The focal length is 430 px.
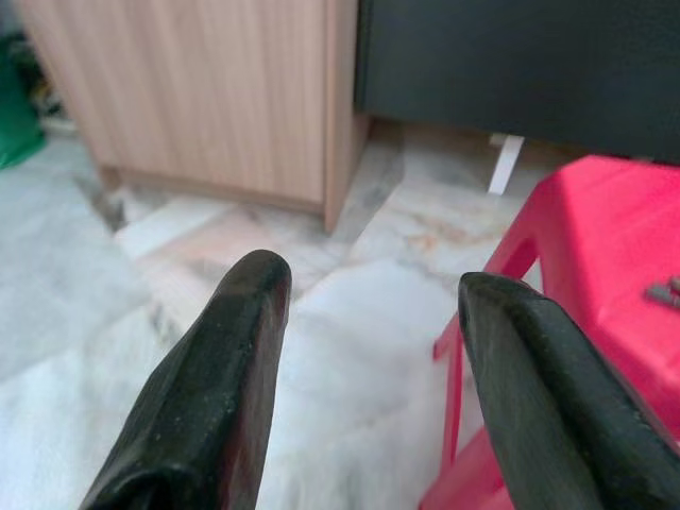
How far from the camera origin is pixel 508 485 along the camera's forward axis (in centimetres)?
7.5

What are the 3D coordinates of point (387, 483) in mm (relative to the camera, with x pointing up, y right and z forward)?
(-330, 63, 622)

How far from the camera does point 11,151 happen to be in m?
1.072

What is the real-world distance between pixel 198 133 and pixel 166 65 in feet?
0.438

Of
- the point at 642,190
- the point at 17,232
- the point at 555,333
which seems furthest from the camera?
the point at 17,232

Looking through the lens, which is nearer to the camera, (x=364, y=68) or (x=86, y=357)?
(x=86, y=357)

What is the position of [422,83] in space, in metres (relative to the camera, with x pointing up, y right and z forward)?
(0.336, 0.154, 0.848)

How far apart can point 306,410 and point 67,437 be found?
0.360 meters

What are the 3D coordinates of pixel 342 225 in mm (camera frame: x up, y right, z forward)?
(66, -3, 990)

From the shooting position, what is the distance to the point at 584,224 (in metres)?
0.370

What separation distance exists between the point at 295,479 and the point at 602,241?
513 millimetres

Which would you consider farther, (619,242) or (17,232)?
(17,232)

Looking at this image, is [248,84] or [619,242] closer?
[619,242]

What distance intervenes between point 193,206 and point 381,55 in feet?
1.740

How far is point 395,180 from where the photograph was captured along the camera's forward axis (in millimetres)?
1119

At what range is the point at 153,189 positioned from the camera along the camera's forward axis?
104.1 centimetres

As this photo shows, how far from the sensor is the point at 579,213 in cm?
38.3

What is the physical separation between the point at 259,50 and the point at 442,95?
36.8 centimetres

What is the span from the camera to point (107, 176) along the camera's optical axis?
0.994m

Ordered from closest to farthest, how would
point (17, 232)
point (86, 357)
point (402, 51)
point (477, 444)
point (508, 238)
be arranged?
point (477, 444) < point (508, 238) < point (86, 357) < point (402, 51) < point (17, 232)

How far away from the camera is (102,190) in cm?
103.0

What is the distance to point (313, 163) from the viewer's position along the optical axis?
83.6 cm

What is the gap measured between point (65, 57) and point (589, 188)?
34.89 inches
